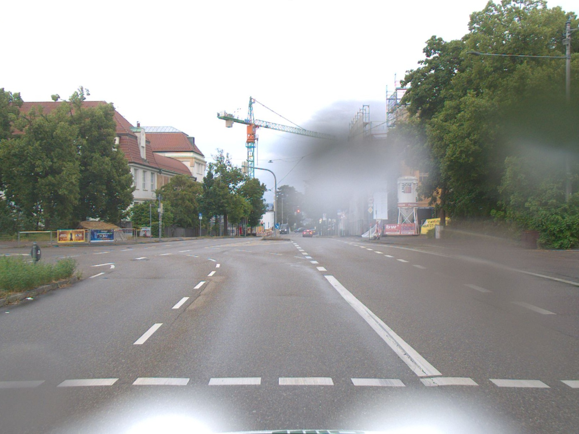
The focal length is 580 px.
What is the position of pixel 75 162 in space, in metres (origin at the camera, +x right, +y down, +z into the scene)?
(-18.05, -4.38, 49.06)

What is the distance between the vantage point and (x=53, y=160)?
154ft

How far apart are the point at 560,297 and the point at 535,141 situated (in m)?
22.7

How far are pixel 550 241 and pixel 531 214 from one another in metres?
2.49

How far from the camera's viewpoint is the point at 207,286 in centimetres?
1365

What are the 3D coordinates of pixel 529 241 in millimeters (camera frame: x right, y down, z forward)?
(12177, 1185, 29742)

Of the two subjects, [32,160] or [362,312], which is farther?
[32,160]

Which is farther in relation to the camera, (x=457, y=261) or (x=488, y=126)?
(x=488, y=126)

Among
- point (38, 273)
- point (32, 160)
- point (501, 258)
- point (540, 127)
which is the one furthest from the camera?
point (32, 160)

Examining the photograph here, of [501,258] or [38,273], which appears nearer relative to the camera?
[38,273]

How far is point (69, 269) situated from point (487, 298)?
10.2m

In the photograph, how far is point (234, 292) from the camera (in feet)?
41.4

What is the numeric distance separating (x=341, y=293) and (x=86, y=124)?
46.6 meters

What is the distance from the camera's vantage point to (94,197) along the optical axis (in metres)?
54.9

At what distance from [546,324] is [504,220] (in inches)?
1057

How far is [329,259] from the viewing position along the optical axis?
22.8 metres

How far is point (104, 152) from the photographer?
5708 cm

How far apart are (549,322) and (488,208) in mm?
30543

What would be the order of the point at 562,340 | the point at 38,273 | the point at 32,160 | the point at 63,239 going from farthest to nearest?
the point at 32,160 > the point at 63,239 > the point at 38,273 > the point at 562,340

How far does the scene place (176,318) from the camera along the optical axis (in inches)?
362

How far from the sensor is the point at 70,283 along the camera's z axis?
14.5 metres

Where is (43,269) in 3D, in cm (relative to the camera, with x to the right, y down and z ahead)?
(-543, 110, 1288)

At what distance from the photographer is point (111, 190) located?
57.3 meters
